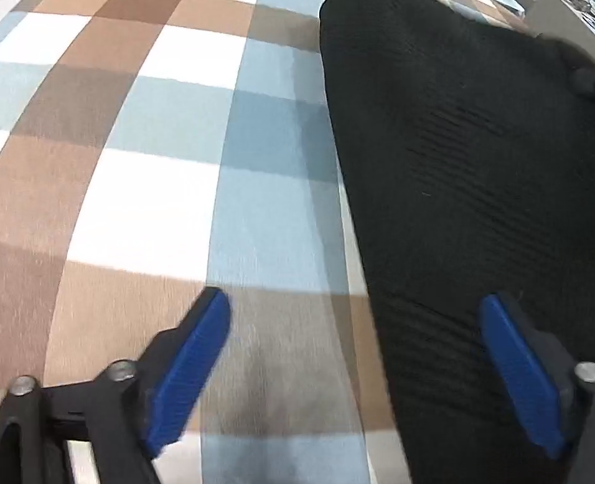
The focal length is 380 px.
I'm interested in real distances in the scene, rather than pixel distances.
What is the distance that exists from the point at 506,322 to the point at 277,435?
10.1 cm

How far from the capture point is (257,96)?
0.24m

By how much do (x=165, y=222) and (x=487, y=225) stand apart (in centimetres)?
17.2

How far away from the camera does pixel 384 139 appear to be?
21.3 centimetres

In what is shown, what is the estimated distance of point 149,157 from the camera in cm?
19.6

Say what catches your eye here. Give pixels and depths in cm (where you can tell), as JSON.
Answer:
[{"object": "table", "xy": [117, 123], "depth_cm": 20.2}, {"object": "black knitted garment", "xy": [485, 173]}]

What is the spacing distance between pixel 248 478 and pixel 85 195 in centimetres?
15.0

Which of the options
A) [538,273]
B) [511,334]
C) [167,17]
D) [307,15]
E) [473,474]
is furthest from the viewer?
[307,15]

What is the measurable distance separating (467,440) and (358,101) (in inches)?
7.85

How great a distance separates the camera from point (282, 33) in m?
0.29

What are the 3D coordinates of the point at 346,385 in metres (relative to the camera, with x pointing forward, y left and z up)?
(0.162, -0.020, -0.064)

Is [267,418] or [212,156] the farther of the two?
[212,156]

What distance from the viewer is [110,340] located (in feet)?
0.48

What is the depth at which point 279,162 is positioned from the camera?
0.22 metres

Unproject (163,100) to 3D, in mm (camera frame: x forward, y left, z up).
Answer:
(219, 86, 85)

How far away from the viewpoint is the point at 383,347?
0.540 ft

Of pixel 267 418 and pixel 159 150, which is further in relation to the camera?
pixel 159 150

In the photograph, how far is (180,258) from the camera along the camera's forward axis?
0.570 ft
